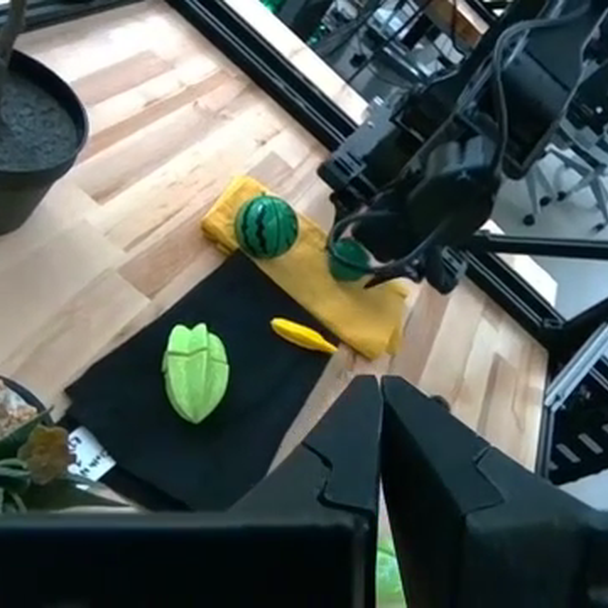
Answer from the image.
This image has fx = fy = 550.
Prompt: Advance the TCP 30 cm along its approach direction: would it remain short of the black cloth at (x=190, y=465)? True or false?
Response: False

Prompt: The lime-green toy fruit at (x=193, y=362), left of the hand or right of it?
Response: left

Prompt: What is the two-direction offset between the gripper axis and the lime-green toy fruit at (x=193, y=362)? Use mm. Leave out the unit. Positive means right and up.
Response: [-121, -125]

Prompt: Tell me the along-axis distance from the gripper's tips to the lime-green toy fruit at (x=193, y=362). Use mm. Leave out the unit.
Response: 280

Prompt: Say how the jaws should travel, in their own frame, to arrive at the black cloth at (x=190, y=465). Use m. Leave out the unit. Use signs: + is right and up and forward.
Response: [-0.119, -0.188, 0.238]

